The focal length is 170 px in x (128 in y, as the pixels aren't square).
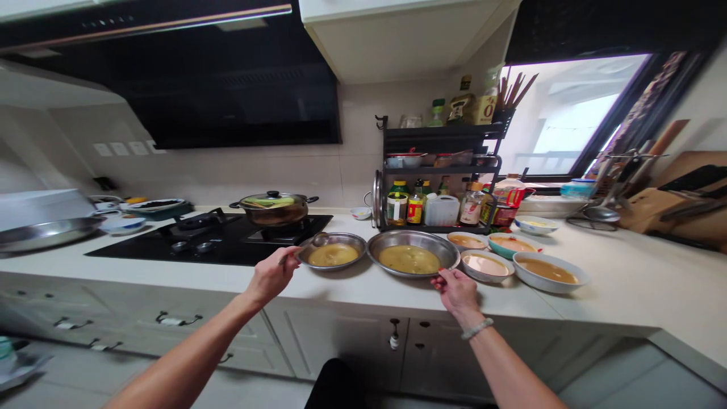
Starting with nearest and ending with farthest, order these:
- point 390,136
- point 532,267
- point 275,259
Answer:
point 275,259, point 532,267, point 390,136

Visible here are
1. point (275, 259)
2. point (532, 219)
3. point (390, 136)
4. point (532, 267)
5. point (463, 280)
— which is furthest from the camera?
point (532, 219)

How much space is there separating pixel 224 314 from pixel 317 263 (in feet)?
0.869

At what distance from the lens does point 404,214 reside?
2.445 ft

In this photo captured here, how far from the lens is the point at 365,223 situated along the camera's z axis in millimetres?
849

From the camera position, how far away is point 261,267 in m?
0.291

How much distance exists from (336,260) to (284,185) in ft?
2.763

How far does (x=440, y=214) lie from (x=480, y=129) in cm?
45.3

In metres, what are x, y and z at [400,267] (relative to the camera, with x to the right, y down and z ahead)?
(0.110, 0.234, 0.492)

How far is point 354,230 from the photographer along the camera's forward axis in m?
0.794

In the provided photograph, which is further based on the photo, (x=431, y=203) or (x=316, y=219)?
(x=316, y=219)

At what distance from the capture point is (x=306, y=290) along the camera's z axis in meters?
0.436

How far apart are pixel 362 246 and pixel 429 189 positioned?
0.453 m

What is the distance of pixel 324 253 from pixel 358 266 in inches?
4.94

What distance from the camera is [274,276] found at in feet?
0.948

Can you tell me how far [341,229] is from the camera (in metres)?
0.800

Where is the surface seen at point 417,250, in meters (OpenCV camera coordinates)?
(0.185, 0.196, 0.576)

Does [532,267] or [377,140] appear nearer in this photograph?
[532,267]

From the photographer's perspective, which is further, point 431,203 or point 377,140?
point 377,140

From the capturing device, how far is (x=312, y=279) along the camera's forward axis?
46.4 centimetres

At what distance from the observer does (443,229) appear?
2.222ft

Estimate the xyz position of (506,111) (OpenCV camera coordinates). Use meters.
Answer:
(0.499, -0.424, 0.598)

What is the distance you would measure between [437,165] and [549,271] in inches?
19.50
